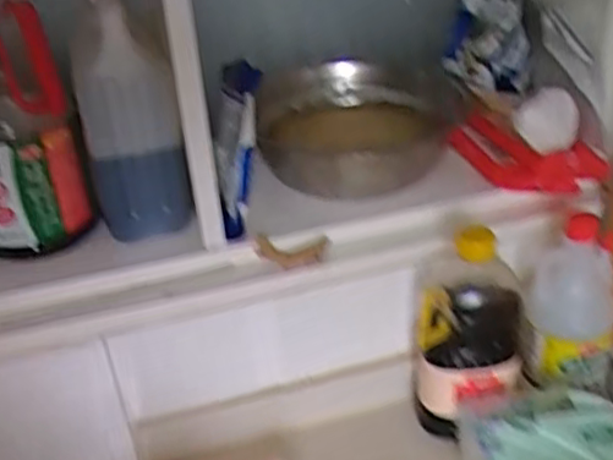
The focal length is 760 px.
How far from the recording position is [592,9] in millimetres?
697

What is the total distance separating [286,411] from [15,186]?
0.34 m

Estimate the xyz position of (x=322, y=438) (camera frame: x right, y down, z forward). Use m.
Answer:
(0.016, 0.213, 0.776)

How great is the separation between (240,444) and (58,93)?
1.304 feet

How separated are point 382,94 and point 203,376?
0.38 metres

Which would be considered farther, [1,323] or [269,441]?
[269,441]

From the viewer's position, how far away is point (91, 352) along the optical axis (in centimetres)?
68.3

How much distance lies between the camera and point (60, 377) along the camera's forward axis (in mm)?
690

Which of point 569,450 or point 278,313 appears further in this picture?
point 278,313

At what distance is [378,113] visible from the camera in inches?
34.90

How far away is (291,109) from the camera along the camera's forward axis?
87.5cm

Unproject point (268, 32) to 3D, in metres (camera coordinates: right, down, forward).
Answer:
(-0.052, -0.274, 1.061)

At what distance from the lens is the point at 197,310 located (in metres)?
0.69

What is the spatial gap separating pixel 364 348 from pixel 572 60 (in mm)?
348

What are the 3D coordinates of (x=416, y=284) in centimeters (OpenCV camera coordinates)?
(10.8, 5.3, 74.1)

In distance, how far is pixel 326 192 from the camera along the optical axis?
0.75 metres

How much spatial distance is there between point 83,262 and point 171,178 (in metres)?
0.11

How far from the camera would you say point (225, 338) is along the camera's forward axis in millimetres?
719

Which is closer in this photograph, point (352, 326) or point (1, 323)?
point (1, 323)

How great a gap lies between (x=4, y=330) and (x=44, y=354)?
0.04m

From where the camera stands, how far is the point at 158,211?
71.4cm
